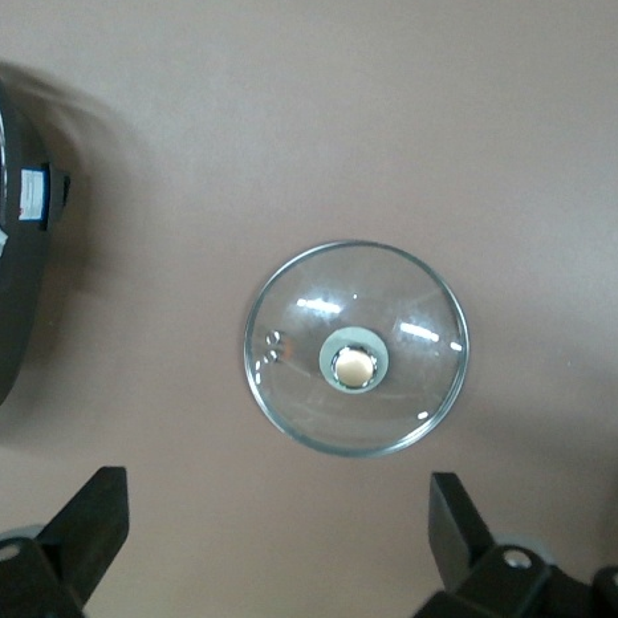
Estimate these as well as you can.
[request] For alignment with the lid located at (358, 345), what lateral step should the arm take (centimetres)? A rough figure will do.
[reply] Right by 6cm.
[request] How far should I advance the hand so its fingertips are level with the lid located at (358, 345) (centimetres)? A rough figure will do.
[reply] 35cm.
